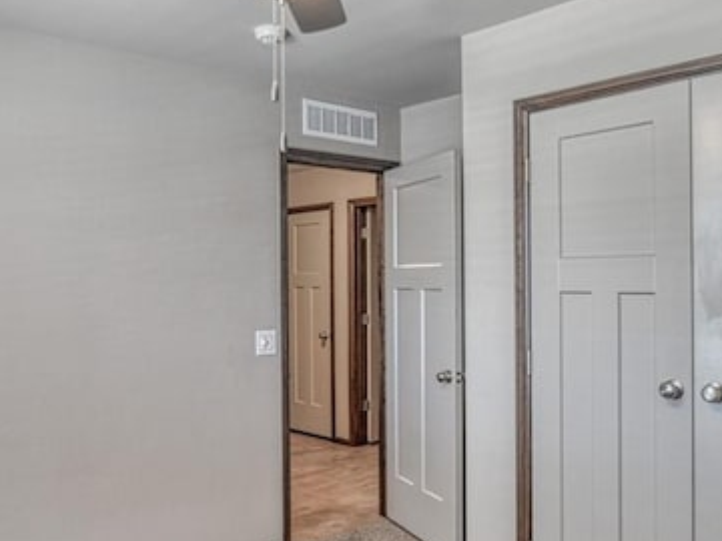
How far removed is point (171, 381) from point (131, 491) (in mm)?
487

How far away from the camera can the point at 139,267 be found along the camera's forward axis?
3059 mm

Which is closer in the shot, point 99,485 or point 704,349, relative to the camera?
point 704,349

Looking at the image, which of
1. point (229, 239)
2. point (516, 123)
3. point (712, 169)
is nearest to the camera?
point (712, 169)

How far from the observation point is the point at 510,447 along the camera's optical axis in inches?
115

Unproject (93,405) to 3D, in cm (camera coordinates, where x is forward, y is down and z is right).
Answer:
(291, 56, -110)

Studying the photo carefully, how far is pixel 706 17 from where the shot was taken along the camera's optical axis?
2394mm

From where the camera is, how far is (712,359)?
94.5 inches

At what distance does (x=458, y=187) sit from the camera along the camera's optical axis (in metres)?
3.44

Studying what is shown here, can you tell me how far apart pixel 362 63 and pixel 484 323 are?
1288 mm

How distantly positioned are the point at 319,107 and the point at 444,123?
28.2 inches

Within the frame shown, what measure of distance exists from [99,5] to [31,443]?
167cm

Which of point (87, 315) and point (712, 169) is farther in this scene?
point (87, 315)

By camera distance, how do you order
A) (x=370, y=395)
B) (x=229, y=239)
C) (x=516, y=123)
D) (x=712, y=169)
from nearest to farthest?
(x=712, y=169)
(x=516, y=123)
(x=229, y=239)
(x=370, y=395)

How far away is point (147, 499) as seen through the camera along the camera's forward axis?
10.1ft

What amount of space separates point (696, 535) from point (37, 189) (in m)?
2.61

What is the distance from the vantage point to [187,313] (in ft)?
10.6

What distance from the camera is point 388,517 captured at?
4115 millimetres

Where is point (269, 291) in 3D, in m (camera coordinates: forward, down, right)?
(3.54, 0.10, -0.45)

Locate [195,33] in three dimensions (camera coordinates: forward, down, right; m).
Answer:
(2.82, -0.94, -0.66)

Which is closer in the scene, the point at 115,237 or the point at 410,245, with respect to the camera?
the point at 115,237

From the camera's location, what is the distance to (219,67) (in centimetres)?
329

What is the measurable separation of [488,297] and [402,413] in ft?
4.08
